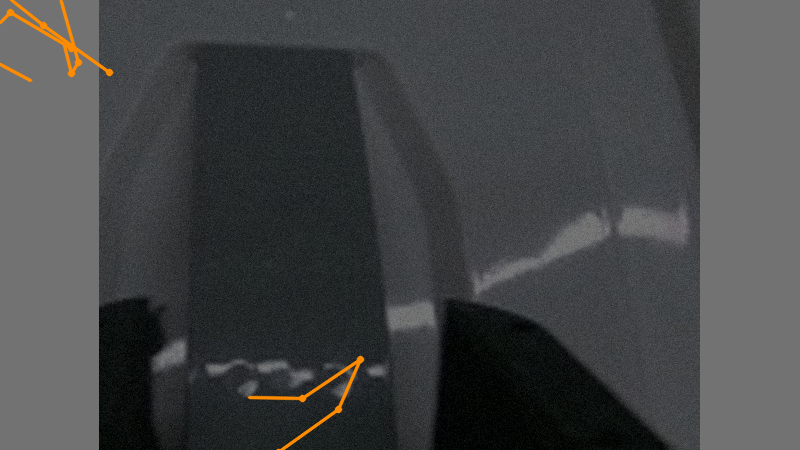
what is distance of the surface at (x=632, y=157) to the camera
161 mm

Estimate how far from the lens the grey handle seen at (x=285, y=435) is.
89 mm

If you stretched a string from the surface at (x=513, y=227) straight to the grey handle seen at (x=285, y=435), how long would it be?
65 mm

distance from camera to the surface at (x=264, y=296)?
97 mm

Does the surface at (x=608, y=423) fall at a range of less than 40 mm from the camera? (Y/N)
N

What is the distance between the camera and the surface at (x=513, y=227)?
144 mm

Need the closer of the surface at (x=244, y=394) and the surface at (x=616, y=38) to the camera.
the surface at (x=244, y=394)

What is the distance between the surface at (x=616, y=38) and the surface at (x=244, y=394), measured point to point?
111 mm

